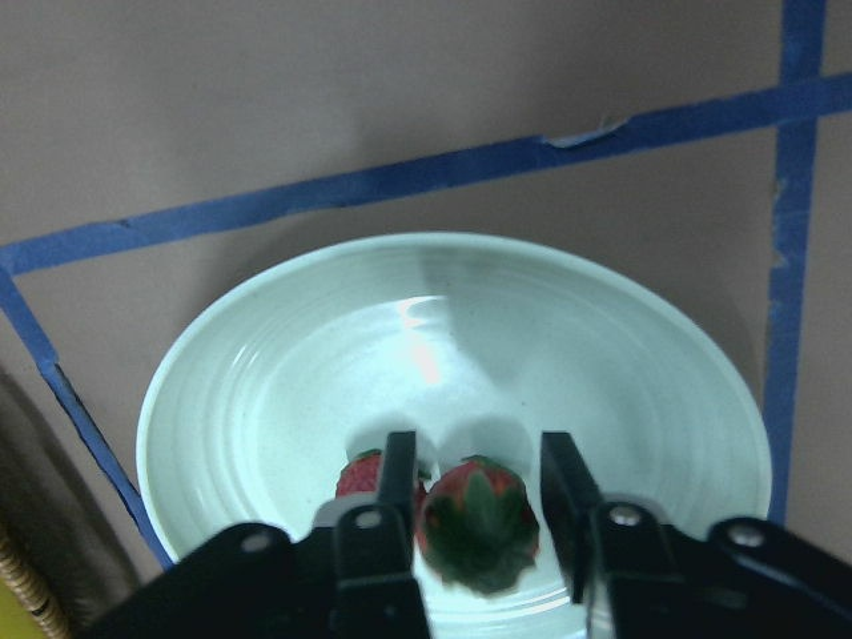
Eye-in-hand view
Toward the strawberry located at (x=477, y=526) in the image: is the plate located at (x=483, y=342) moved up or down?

down

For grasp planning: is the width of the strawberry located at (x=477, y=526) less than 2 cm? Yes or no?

no

